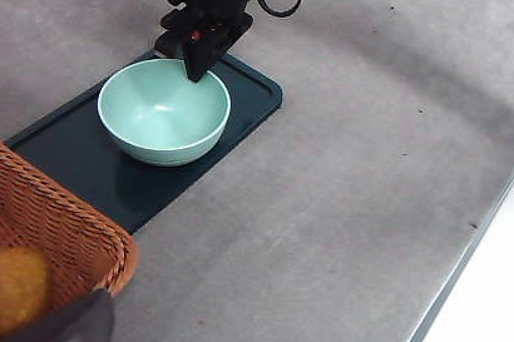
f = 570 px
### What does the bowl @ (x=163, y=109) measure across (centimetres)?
12.6 cm

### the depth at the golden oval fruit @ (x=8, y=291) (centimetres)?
41.2 cm

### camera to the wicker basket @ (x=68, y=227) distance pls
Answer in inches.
18.2 in

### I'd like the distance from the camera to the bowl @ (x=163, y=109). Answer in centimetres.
60.0 cm

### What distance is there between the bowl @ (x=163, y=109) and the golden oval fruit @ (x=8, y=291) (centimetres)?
24.7 cm

